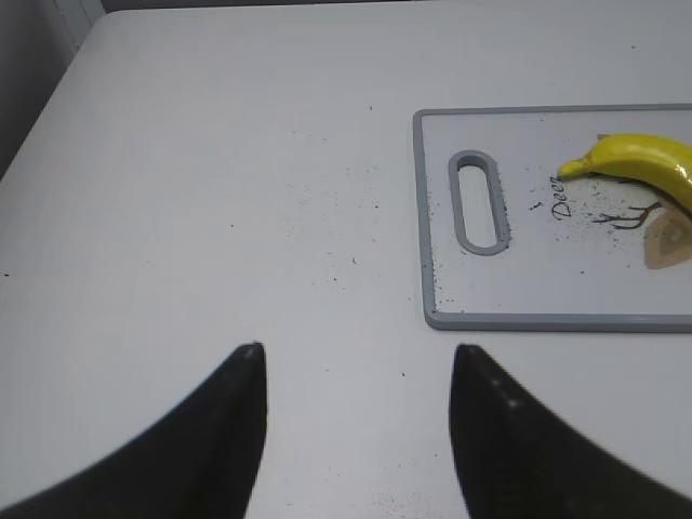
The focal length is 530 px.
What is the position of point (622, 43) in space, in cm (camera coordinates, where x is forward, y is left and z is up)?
(55.5, -28.3, 20.6)

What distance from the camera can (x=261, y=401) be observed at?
0.11 metres

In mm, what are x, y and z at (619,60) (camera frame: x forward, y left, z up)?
(539, -272, 184)

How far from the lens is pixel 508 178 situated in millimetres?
442

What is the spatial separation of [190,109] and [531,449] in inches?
20.14

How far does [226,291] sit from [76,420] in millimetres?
125

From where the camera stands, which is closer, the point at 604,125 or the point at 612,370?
the point at 612,370

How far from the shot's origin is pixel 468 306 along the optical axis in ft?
1.21

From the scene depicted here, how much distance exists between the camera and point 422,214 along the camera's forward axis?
0.43 m

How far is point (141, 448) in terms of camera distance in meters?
0.08

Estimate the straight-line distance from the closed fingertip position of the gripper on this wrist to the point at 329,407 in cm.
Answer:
22.9

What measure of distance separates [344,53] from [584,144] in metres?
0.26

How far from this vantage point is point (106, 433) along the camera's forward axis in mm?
334

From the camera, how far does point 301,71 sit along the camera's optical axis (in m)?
0.56

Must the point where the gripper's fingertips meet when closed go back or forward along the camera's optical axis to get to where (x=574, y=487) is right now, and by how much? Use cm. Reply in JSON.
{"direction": "back", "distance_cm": 5.3}

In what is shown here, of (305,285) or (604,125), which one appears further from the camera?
(604,125)

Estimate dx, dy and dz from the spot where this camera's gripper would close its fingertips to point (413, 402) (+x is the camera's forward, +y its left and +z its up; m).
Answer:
(0.216, -0.039, -0.069)

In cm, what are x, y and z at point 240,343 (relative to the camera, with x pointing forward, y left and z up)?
(36.8, 7.5, -7.0)

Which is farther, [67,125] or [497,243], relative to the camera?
[67,125]

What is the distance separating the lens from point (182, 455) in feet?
0.24

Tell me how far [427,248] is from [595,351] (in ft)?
0.44

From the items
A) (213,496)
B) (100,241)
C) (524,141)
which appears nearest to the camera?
(213,496)

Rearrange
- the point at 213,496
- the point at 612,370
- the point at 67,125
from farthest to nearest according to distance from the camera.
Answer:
the point at 67,125
the point at 612,370
the point at 213,496

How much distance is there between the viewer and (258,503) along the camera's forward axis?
305 millimetres

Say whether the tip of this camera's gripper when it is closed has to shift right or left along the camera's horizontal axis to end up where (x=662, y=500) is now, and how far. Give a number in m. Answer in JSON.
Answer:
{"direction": "right", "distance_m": 0.036}

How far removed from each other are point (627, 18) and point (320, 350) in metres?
0.50

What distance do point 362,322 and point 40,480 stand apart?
218mm
